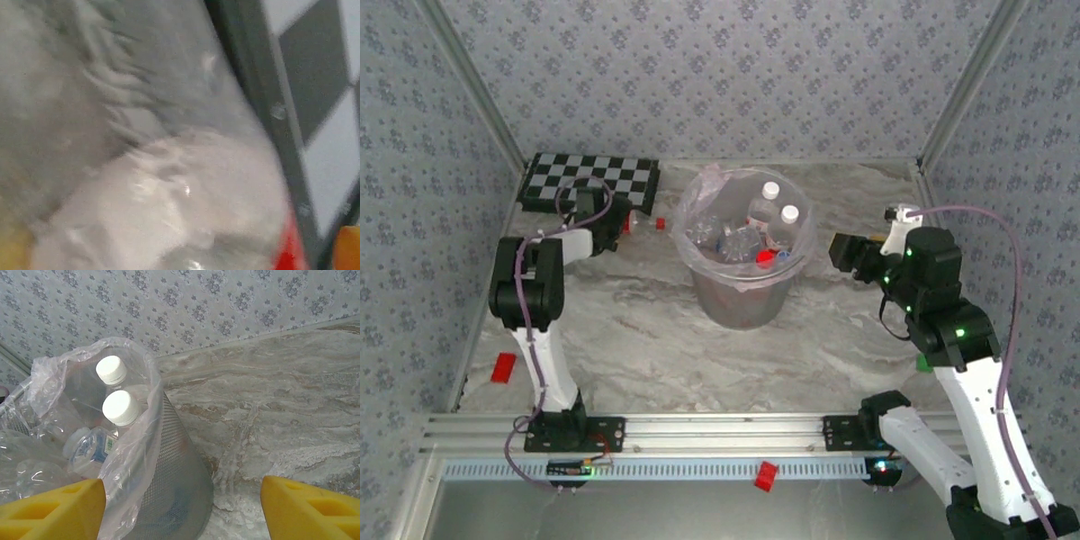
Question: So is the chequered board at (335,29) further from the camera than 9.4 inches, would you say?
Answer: No.

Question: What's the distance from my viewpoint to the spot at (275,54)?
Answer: 3.7 inches.

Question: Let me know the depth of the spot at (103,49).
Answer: 4.1 inches.

